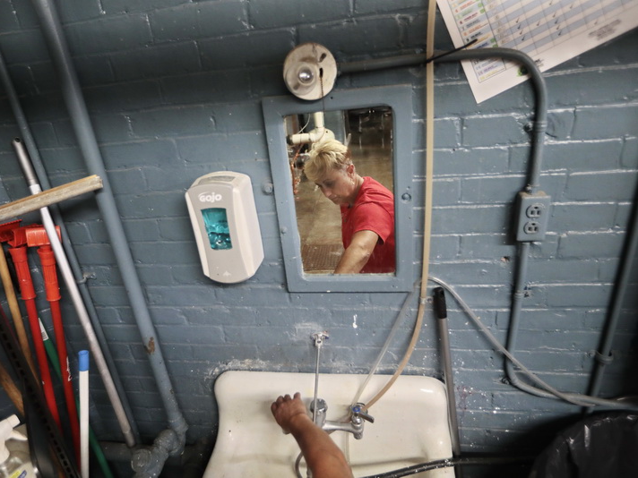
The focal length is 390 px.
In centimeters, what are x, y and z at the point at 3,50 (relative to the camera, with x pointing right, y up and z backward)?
(-88, 53, -108)

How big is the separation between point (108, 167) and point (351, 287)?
82 centimetres

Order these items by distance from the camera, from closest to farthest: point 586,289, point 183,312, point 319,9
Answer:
point 319,9 → point 586,289 → point 183,312

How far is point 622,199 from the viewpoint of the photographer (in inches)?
39.2

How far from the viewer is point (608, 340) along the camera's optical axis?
3.72ft

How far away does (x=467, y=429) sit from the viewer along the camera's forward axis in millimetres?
1372

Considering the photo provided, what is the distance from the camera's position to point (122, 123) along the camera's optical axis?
111 cm

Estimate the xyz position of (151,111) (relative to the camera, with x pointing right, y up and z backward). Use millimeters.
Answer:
(-467, 357, -1086)

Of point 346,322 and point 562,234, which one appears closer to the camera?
point 562,234

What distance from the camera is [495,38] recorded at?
2.99ft

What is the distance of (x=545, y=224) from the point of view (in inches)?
39.8

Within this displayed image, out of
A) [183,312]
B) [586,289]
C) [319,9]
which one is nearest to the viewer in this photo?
[319,9]

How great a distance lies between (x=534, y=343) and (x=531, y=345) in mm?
12

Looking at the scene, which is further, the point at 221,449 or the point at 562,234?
the point at 221,449

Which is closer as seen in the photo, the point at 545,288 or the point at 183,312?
the point at 545,288

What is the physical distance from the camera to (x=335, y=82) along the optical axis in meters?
0.98

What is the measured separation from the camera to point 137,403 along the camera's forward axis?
1550mm

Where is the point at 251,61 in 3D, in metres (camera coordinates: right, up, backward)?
(-0.17, 0.46, -1.00)

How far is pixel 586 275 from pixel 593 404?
0.43 metres

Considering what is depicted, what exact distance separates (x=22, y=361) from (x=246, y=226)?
685 millimetres

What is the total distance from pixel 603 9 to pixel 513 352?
0.92m

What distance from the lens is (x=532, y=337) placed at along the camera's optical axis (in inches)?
46.9

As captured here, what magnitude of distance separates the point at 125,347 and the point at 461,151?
1326 millimetres
